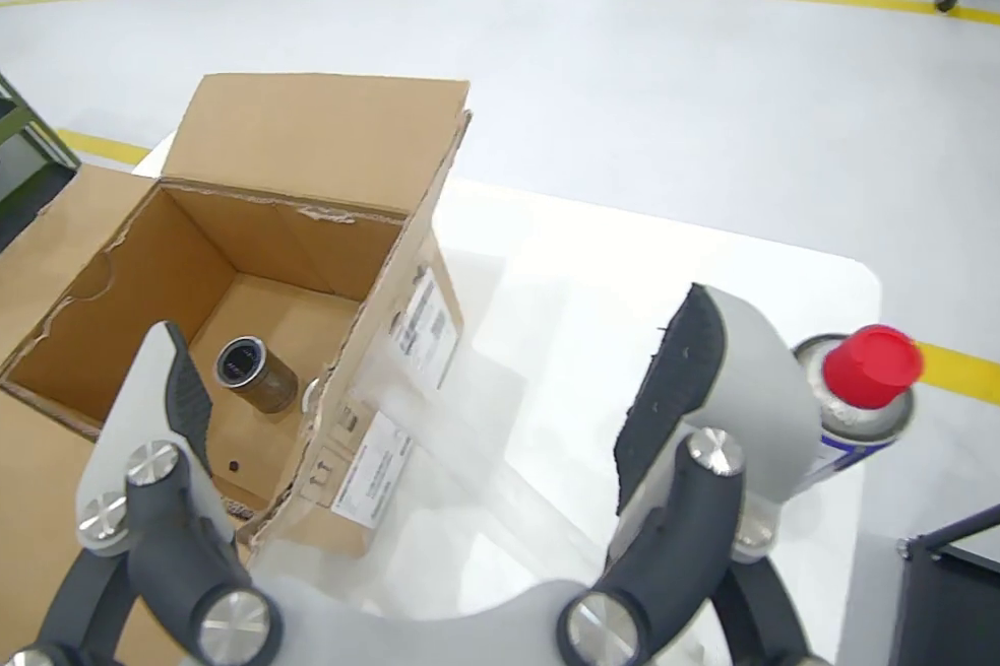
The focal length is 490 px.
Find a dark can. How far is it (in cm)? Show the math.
Pixel: (259, 376)
Endpoints: (225, 346), (288, 407)
Size in the image = sqrt((288 - 225)^2 + (407 - 346)^2) = 88 px
Actual size: about 8.2 cm
Depth = focal length * actual size / size in the image = 490 * 8.2 / 88 = 45.7 cm
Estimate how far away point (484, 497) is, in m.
0.403
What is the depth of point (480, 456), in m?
0.423
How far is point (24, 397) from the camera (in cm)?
37.8
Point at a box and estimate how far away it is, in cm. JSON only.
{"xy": [313, 137], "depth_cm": 41.5}
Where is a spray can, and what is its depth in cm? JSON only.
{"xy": [864, 389], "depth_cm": 21.5}
